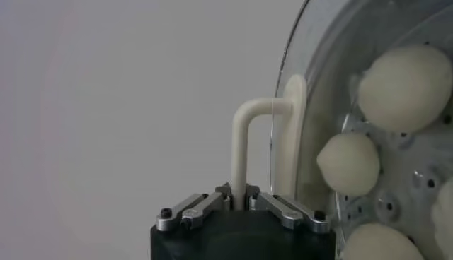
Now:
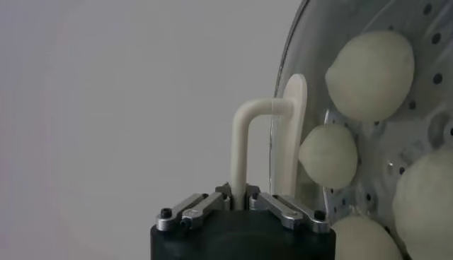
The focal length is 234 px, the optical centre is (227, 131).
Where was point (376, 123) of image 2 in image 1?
[403, 134]
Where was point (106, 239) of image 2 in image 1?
[109, 233]
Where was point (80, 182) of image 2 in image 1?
[88, 174]
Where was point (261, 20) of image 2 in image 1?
[281, 27]
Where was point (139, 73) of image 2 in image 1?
[157, 70]
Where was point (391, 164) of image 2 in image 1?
[420, 176]
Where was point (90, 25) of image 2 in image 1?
[113, 19]
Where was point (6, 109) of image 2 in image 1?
[21, 95]
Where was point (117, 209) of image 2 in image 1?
[124, 203]
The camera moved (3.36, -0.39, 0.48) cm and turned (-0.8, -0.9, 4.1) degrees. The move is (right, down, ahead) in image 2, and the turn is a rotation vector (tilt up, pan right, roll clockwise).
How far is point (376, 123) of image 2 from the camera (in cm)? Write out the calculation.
Same point in image 1: (403, 134)
Lens distortion: small
With the camera's turn undone = (403, 134) rotated by (0.8, 0.9, -4.1) degrees = (409, 118)
Shift in x = 409 - 376 = 33 px
Pixels from centre = 409 - 227 = 182 px
Depth = (focal length × move right - pixels from centre × move ahead) / shift = (234 × 3.36 - 182 × 0.48) / 33 = (786.24 - 87.36) / 33 = 698.88 / 33 = 21.2 cm
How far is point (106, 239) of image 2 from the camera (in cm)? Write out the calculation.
Same point in image 1: (109, 233)
Lens distortion: small
With the camera's turn undone = (109, 233) rotated by (0.8, 0.9, -4.1) degrees = (122, 236)
Shift in x = 122 - 106 = 16 px
Pixels from centre = 122 - 227 = -105 px
Depth = (focal length × move right - pixels from centre × move ahead) / shift = (234 × 3.36 - (-105) × 0.48) / 16 = (786.24 - (-50.4)) / 16 = 836.64 / 16 = 52.3 cm
